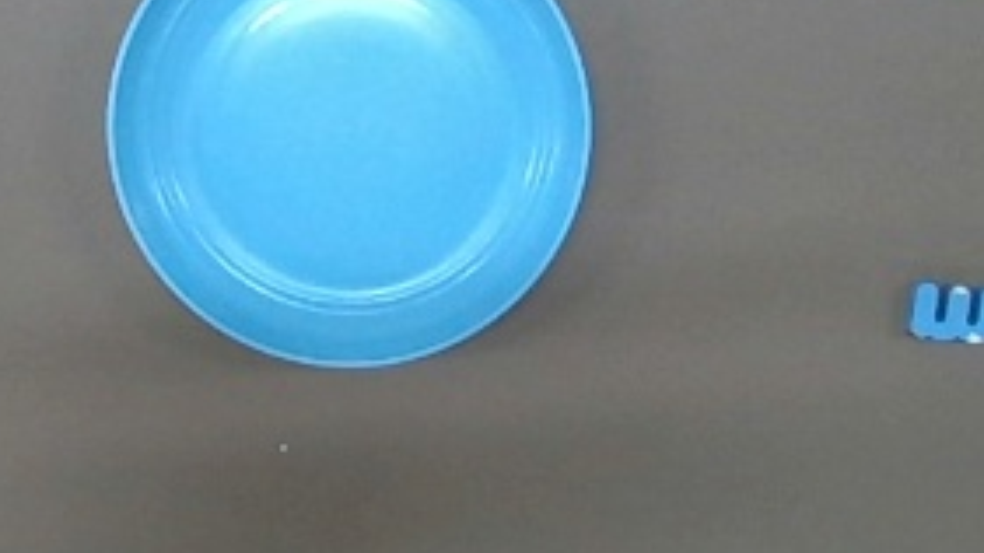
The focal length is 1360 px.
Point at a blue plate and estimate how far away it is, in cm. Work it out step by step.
Pixel: (351, 127)
Edge pixels: (110, 127), (590, 127)
Apparent span = 590 − 110 = 480 px
True span ≈ 19.6 cm
Depth = focal length × true span ÷ apparent span = 1360 × 19.6 ÷ 480 = 55.5 cm
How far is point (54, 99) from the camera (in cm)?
58.5
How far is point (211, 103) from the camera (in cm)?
57.4
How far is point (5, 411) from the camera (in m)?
0.60
